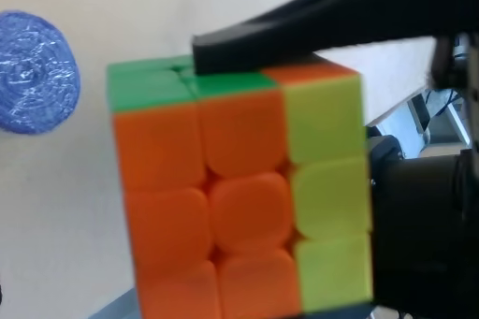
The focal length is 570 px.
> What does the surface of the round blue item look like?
It looks shiny, with curved rings or ridges running around it.
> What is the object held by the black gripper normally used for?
Solving as a puzzle
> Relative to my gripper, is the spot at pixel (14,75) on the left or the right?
left
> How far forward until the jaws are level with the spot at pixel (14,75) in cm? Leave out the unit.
17.5
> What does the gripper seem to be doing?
It seems to be gripping or turning a puzzle cube.
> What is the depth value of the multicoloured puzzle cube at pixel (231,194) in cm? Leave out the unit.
13.5
